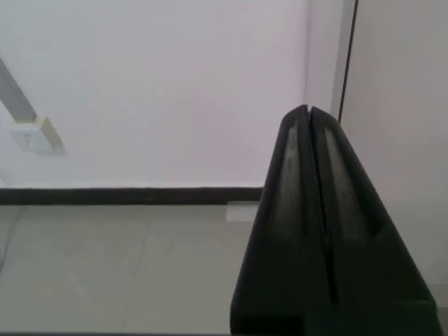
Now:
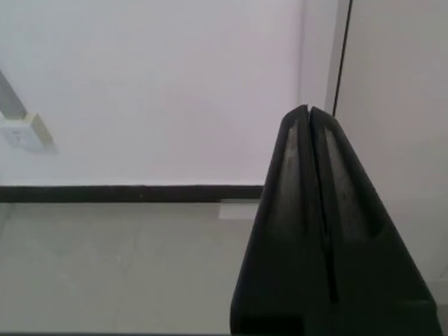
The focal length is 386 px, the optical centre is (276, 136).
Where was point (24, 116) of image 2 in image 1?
[34, 119]
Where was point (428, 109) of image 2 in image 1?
[434, 110]
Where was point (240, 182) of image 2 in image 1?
[246, 184]
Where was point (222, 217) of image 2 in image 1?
[229, 219]
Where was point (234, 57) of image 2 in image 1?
[240, 59]
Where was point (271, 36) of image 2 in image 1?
[277, 38]
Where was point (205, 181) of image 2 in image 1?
[212, 183]
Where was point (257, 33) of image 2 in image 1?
[263, 36]
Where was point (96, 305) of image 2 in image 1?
[104, 307]
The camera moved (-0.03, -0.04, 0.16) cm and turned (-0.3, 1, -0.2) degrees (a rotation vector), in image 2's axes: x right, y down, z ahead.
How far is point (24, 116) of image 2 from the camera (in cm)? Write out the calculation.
Match in image 1: (34, 119)
Lens distortion: small
With the camera's turn undone = (34, 119) rotated by (0.3, -1, 0.2) degrees = (25, 116)
Shift in x = 25 − 24 = 1 px, too small to triangulate
Depth by eye ≈ 67.4 cm
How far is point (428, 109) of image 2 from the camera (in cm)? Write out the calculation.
Match in image 1: (434, 110)
Lens distortion: small
With the camera's turn undone = (434, 110) rotated by (0.3, -1, 0.2) degrees = (426, 109)
Shift in x = 426 − 428 = -2 px, too small to triangulate
Depth by eye ≈ 34.1 cm
